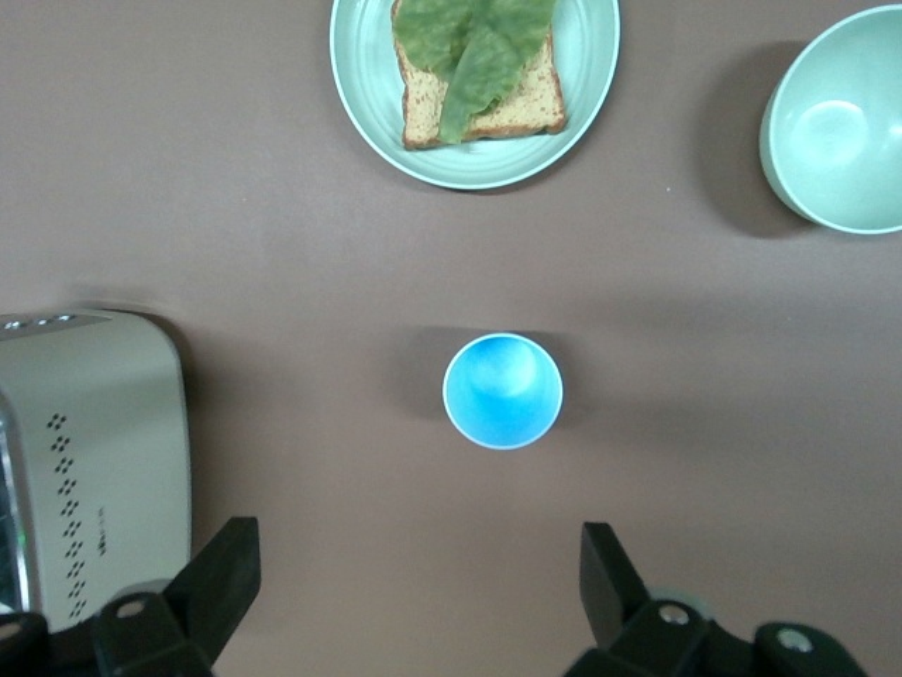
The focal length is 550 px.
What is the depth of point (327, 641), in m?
0.488
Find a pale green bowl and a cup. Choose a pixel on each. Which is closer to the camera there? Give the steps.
Pale green bowl: pixel (832, 130), depth ≈ 38.0 cm
Cup: pixel (502, 388), depth ≈ 43.5 cm
Depths: 38.0 < 43.5
Answer: pale green bowl
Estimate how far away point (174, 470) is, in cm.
42.7
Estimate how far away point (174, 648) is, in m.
0.088
